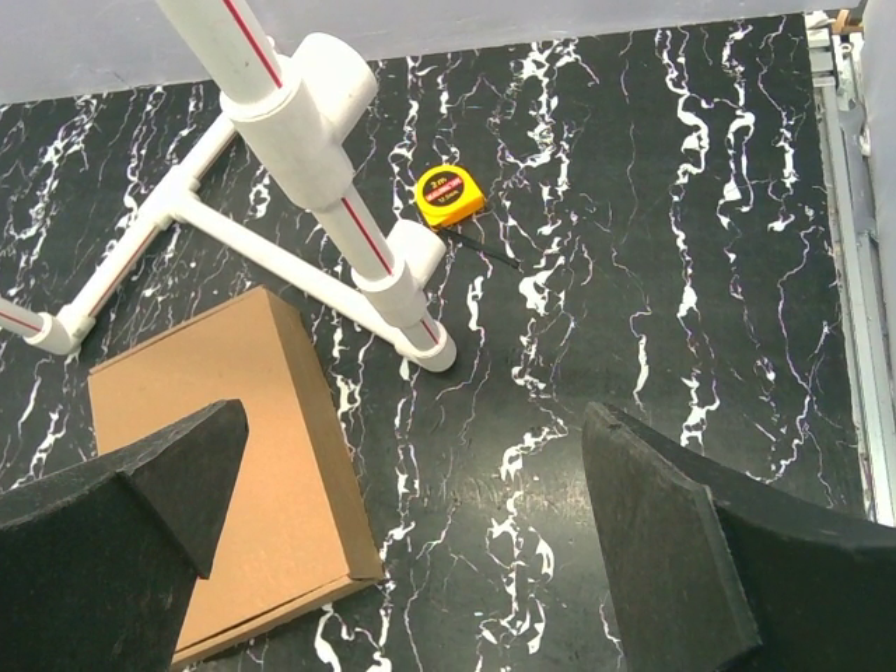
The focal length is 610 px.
Q: Which side should I shove the cardboard at pixel (x=297, y=552) from, left or right, so it slides out of the frame across the closer side edge?
A: right
Q: Mirror this picture across its horizontal midline: is the cardboard at pixel (x=297, y=552) now left or right of centre?
A: left
